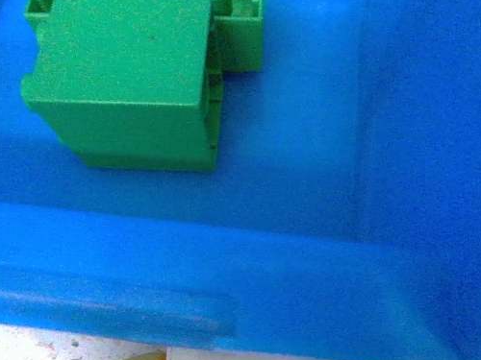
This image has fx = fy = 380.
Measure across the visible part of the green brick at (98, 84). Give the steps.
Physical span ≈ 4.9 cm
Edge pixels: (21, 84), (222, 84)
Span in pixels = 222 − 21 = 201 px
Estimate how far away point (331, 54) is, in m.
0.124
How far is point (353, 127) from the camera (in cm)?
11.4
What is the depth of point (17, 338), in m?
0.099
